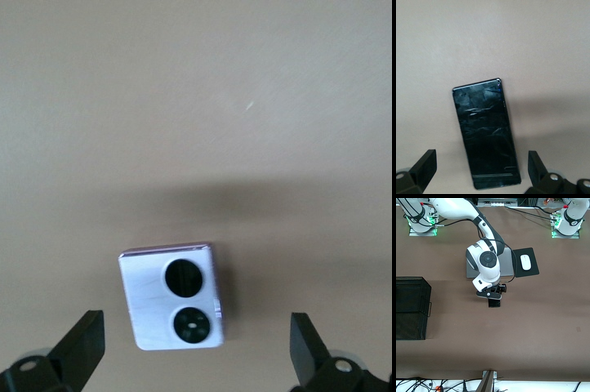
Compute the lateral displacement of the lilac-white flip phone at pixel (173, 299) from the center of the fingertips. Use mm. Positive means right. -25
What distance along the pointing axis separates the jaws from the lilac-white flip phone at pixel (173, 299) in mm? 83
